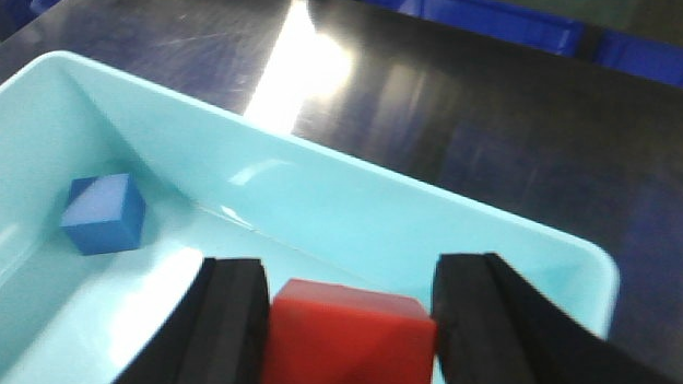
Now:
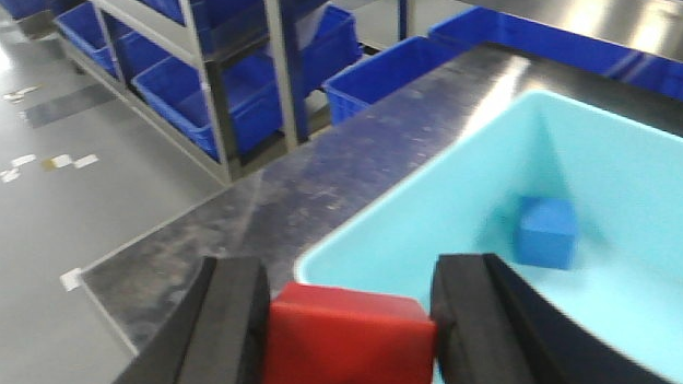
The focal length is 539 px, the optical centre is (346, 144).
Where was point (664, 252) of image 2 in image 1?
[239, 208]
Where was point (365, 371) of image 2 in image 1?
moved
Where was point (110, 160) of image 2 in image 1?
out of view
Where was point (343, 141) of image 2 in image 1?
out of view
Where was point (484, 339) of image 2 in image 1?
on the gripper
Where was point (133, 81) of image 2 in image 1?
out of view
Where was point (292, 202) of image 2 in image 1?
out of view
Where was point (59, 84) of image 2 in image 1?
out of view
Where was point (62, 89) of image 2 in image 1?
out of view
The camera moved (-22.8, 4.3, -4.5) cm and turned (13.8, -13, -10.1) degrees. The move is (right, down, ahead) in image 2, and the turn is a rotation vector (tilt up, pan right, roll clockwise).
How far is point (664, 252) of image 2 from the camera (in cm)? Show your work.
Same point in image 1: (239, 208)
Lens distortion: small
Corrected for the turn = (239, 208) rotated by (-13.8, 13, 10.1) degrees = (339, 333)
Parallax in x = 339 - 664 = -325 px
Pixels from centre = 339 - 346 = -7 px
Depth = (focal length × move right - pixels from centre × move ahead) / parallax = (539 × (-22.8) - (-7) × (-4.5)) / (-325) = (-12289.2 - 31.5) / (-325) = -12320.7 / (-325) = 37.9 cm
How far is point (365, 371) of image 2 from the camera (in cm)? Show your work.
Same point in image 1: it moved, so can't triangulate
Depth ≈ 10.4 cm
